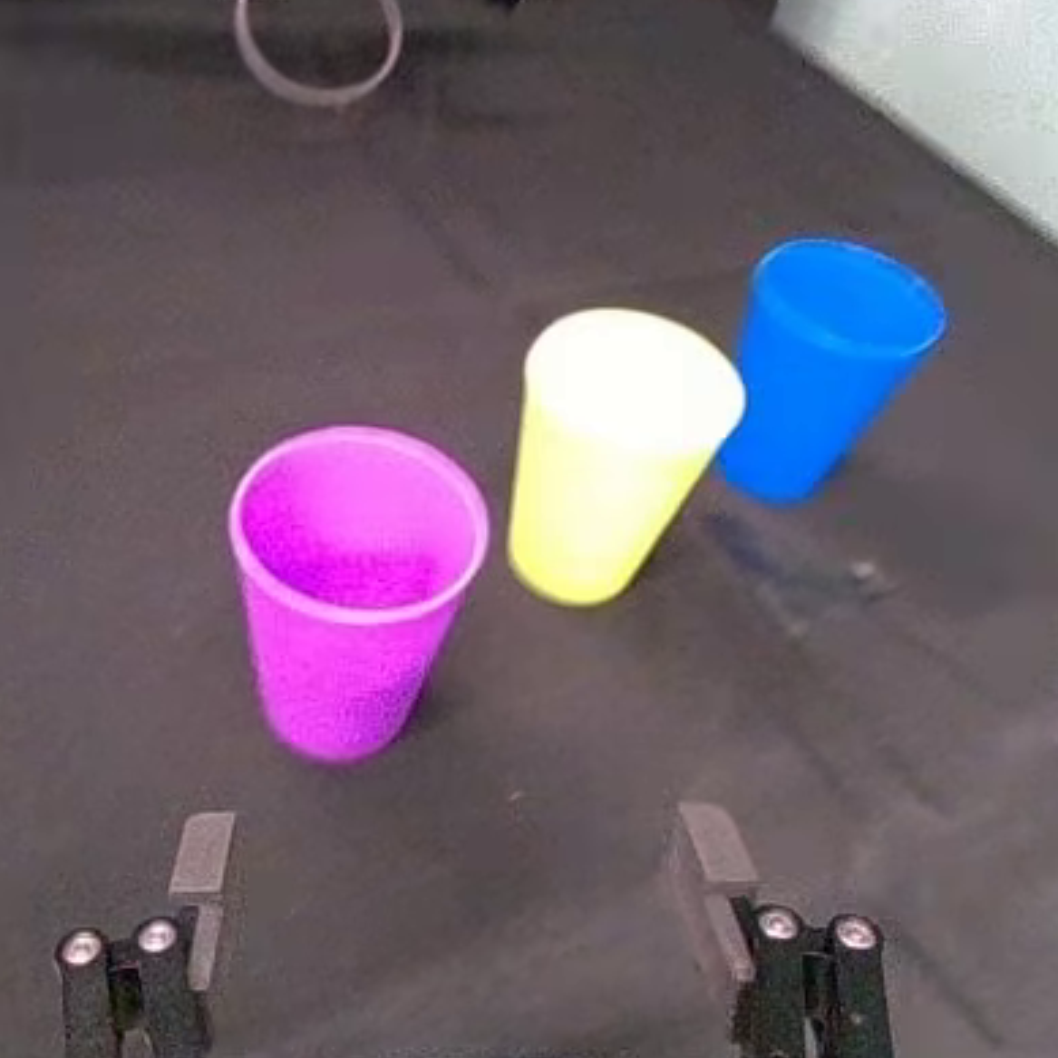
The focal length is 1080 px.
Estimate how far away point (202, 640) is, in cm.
33.7
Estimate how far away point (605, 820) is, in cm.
31.0
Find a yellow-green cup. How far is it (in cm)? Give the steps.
Position in the image: (635, 401)
Opposite edges: (512, 566), (675, 325)
Size in the image = sqrt((675 - 512)^2 + (566 - 325)^2) = 291 px
True size ≈ 9.6 cm
Depth = focal length * true size / size in the image = 1080 * 9.6 / 291 = 35.6 cm
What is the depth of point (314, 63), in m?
0.619
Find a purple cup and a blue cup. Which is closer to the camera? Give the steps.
Purple cup: pixel (357, 529), depth ≈ 30.8 cm
Blue cup: pixel (858, 305), depth ≈ 39.9 cm
Compare the depths: 30.8 < 39.9
Closer to the camera: purple cup
